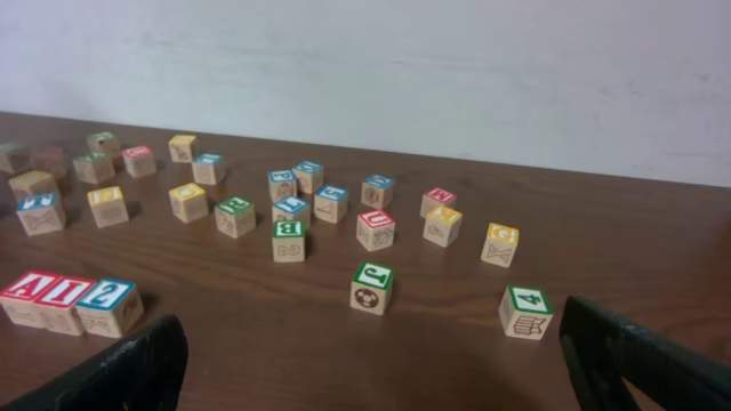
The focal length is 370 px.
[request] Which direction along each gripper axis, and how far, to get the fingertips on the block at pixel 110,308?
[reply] Left: 18.4 cm, down: 10.9 cm, forward: 13.8 cm.
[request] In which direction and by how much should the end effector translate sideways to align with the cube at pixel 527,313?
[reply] Right: 13.0 cm.
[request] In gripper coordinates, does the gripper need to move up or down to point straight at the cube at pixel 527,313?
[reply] Down.
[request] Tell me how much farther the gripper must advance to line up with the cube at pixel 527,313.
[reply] Approx. 16.0 cm.
